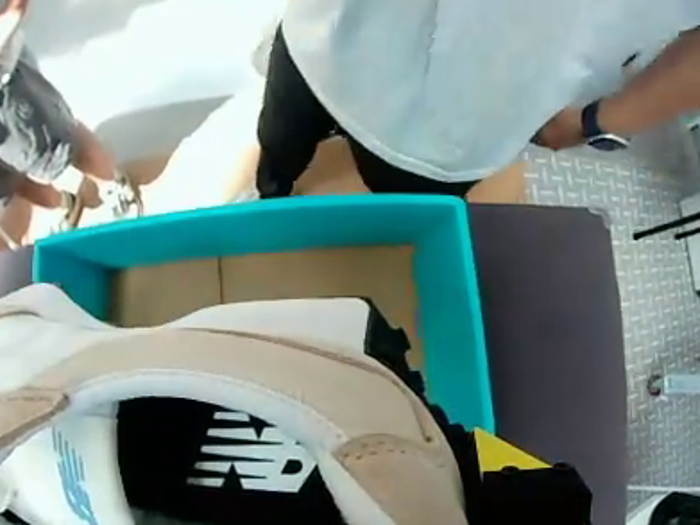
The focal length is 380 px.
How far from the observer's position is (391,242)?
0.41m

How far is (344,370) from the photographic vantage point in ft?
0.29

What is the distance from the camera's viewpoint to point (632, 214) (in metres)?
1.41

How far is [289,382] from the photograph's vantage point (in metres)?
0.08

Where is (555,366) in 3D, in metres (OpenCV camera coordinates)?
(0.262, 0.134, 0.420)

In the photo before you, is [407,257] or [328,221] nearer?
[328,221]

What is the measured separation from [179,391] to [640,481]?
201.9cm

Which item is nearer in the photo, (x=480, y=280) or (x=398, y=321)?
(x=398, y=321)

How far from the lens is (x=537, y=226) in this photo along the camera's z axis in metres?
0.46

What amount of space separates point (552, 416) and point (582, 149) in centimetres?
148.8

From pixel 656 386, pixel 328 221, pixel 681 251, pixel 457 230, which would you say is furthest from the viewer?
pixel 681 251

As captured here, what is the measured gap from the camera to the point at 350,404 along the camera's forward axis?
0.254 feet

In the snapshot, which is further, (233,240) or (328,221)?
(233,240)

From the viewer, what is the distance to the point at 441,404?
35.0cm

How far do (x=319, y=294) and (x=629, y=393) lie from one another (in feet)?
5.22

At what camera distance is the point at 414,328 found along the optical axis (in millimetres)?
400

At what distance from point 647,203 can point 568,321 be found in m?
1.59

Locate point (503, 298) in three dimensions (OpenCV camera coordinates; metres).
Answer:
(0.188, 0.043, 0.433)

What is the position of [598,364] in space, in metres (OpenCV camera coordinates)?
(0.340, 0.141, 0.426)

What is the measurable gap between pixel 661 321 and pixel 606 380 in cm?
144.0

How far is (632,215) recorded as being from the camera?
4.624 feet

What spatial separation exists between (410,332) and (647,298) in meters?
1.60

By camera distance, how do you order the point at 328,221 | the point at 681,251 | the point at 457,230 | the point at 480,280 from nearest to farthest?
the point at 457,230, the point at 328,221, the point at 480,280, the point at 681,251
